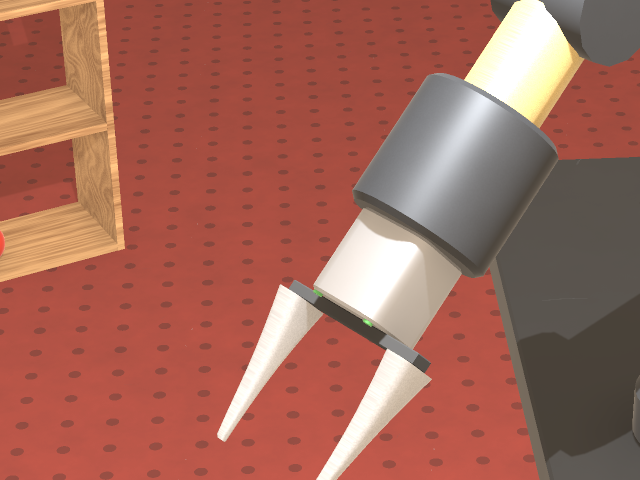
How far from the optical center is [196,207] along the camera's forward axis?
279.5 cm

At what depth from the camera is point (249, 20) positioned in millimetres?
3454

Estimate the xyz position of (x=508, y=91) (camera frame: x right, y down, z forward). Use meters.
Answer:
(0.087, -0.068, 0.842)

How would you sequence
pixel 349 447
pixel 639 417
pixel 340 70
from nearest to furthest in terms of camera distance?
1. pixel 349 447
2. pixel 639 417
3. pixel 340 70

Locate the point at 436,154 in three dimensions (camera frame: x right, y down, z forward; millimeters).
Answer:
(53, -39, 826)

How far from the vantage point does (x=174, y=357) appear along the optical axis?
2.423 m

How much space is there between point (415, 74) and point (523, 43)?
2379 millimetres

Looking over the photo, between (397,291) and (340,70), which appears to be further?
(340,70)

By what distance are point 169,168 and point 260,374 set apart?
206.6 cm

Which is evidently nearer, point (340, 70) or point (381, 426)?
point (381, 426)

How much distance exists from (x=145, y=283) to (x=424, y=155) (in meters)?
1.795

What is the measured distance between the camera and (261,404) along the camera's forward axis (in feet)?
7.613

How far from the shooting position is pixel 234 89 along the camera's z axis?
317.7 cm

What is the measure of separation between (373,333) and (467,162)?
90mm

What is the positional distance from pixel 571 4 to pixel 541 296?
1.341ft

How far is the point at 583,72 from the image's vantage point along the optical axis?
320.6cm

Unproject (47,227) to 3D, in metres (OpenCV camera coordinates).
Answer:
(-0.406, -0.019, 2.727)

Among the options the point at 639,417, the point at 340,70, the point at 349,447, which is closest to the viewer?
the point at 349,447

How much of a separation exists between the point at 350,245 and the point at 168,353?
160.6cm

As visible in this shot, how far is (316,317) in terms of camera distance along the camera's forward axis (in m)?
0.878

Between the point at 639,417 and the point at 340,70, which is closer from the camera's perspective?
the point at 639,417

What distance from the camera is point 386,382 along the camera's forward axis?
819 millimetres

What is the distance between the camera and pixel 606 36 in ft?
2.782
